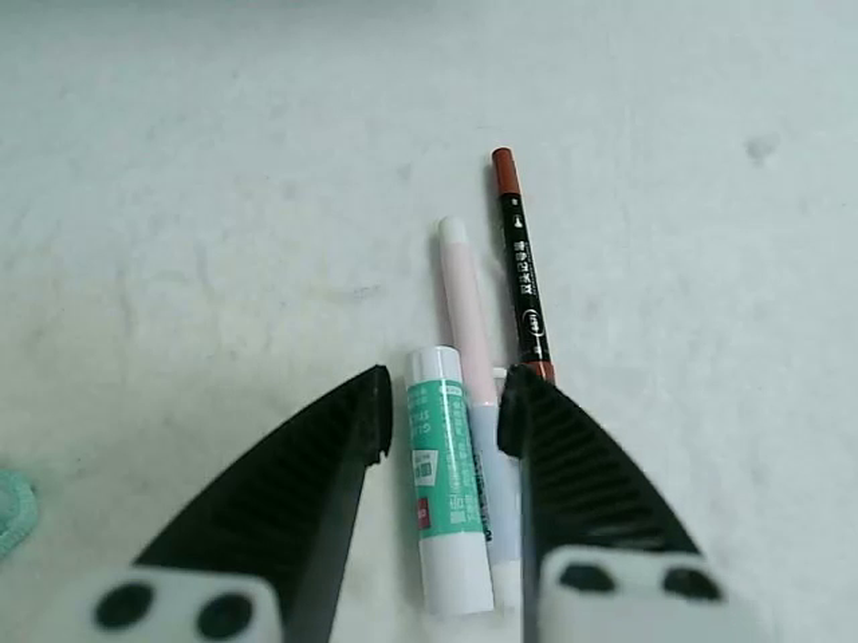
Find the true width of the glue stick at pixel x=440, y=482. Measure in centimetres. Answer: The glue stick at pixel x=440, y=482: about 2.2 cm.
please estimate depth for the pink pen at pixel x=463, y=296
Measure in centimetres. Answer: It's 26.5 cm away.
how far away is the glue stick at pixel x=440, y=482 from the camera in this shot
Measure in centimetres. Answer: 21.5 cm.
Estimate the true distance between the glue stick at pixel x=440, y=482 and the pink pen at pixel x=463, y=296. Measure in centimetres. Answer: Best guess: 8.5 cm.
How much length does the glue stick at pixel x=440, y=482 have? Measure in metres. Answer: 0.096 m or so.
